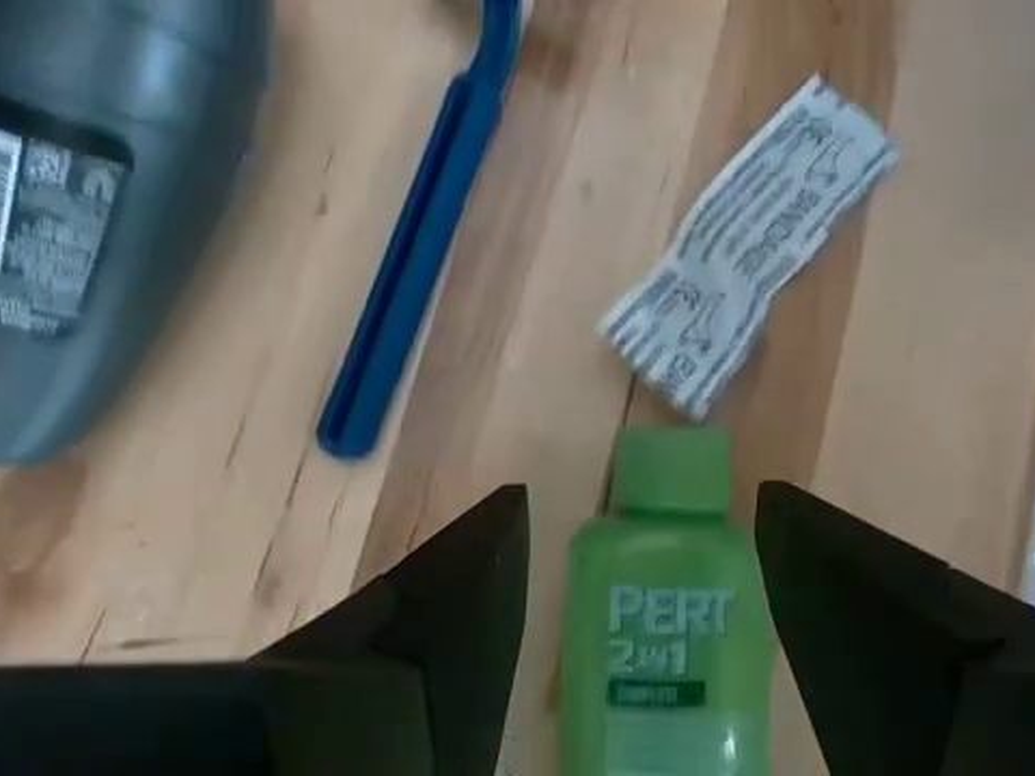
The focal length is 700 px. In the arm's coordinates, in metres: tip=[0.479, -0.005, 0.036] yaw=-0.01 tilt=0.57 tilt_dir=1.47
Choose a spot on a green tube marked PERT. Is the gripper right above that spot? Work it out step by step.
Green tube marked PERT: at (654, 626)
Where the gripper would land: (638, 510)
Gap right in the image ≈ 0.002 m
Gap up in the image ≈ -0.020 m
Image right, in the arm's axes = (cos(yaw), sin(yaw)) = (cos(-0.01), sin(-0.01)) = (1.000, -0.010)
Image up, in the arm's axes = (-sin(yaw), cos(yaw)) = (0.010, 1.000)
Move = gap right * image right + gap up * image up = 0.002 * (1.000, -0.010) + (-0.020) * (0.010, 1.000) = (0.002, -0.020) m
Target = tip + move = (0.479, -0.005) + (0.002, -0.020) = (0.481, -0.025) m
Length of the move = sqrt(0.002^2 + (-0.020)^2) = 0.02010 m
Lined up (within 0.02 m)? 0.02010 >= 0.02, so no
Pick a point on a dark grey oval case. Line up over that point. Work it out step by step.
Dark grey oval case: at (59, 216)
Where the gripper would land: (638, 510)
Gap right in the image ≈ -0.100 m
Gap up in the image ≈ 0.048 m
Image right, in the arm's axes = (cos(yaw), sin(yaw)) = (cos(-0.01), sin(-0.01)) = (1.000, -0.010)
Image up, in the arm's axes = (-sin(yaw), cos(yaw)) = (0.010, 1.000)
Move = gap right * image right + gap up * image up = -0.100 * (1.000, -0.010) + 0.048 * (0.010, 1.000) = (-0.100, 0.049) m
Target = tip + move = (0.479, -0.005) + (-0.100, 0.049) = (0.379, 0.044) m
Length of the move = sqrt((-0.100)^2 + 0.049^2) = 0.111 m
Lined up before the move (within 0.02 m)? 0.111 >= 0.02, so no
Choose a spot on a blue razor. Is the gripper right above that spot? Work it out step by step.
Blue razor: at (412, 257)
Where the gripper would land: (638, 510)
Gap right in the image ≈ -0.045 m
Gap up in the image ≈ 0.051 m
Image right, in the arm's axes = (cos(yaw), sin(yaw)) = (cos(-0.01), sin(-0.01)) = (1.000, -0.010)
Image up, in the arm's axes = (-sin(yaw), cos(yaw)) = (0.010, 1.000)
Move = gap right * image right + gap up * image up = -0.045 * (1.000, -0.010) + 0.051 * (0.010, 1.000) = (-0.044, 0.051) m
Target = tip + move = (0.479, -0.005) + (-0.044, 0.051) = (0.435, 0.046) m
Length of the move = sqrt((-0.044)^2 + 0.051^2) = 0.067 m
Lined up (within 0.02 m)? 0.067 >= 0.02, so no
